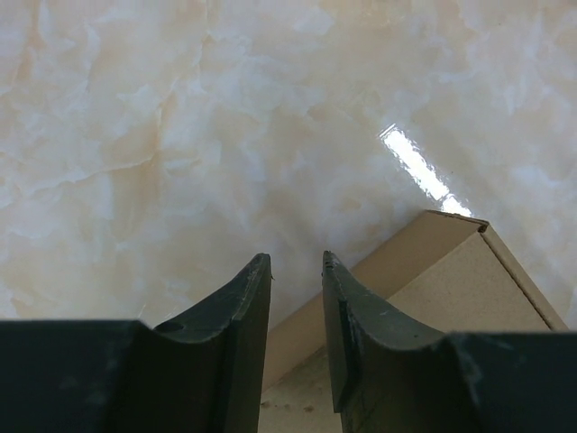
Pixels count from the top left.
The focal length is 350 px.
What's the distance to the point at x=96, y=278 from the camera position?
A. 0.11 metres B. 0.20 metres C. 0.06 metres
B
I want to know how far the point at x=561, y=222 is from the camera.
A. 0.39 metres B. 0.19 metres
B
How much further away from here is the point at x=190, y=287 than the point at x=453, y=253?
A. 0.04 metres B. 0.03 metres C. 0.02 metres D. 0.06 metres
D
For this photo, is the point at x=234, y=370 or the point at x=550, y=195 closer to the camera?
A. the point at x=550, y=195 B. the point at x=234, y=370
B
does the camera sit more than 0.1 metres from the point at x=361, y=246
A. Yes B. No
A
